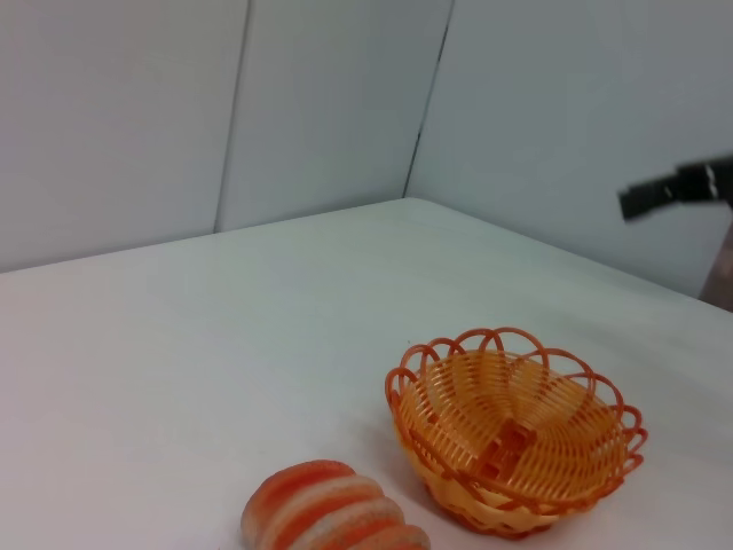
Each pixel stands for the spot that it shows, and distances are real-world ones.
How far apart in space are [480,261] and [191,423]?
0.429 meters

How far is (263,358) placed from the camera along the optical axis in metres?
0.421

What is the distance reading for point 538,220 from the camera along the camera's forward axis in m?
0.830

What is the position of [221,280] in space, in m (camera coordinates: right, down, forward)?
(-0.101, 0.001, 0.513)

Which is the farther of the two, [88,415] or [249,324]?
[249,324]

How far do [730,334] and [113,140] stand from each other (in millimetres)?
584

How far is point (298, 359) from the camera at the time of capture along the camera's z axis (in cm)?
43.0

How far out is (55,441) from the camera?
0.309 m

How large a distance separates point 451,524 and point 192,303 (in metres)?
0.232

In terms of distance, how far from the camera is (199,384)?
1.239 feet

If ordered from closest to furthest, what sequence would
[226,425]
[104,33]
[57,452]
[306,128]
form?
1. [57,452]
2. [226,425]
3. [104,33]
4. [306,128]

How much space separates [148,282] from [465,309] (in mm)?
252

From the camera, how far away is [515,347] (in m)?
0.528

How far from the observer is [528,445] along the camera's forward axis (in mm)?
366

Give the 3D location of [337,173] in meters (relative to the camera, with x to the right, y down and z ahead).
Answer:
(-0.022, -0.110, 0.733)

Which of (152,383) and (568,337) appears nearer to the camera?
(152,383)

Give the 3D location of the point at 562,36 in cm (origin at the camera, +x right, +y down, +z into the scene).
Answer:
(22.2, -26.4, 76.7)

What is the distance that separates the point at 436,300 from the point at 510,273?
0.488 ft

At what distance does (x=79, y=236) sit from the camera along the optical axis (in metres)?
0.482

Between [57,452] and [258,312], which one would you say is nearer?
[57,452]

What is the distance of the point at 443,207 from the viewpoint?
88.8cm

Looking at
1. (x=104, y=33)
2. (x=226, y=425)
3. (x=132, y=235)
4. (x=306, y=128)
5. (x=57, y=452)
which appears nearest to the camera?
(x=57, y=452)

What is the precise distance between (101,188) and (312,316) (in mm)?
169
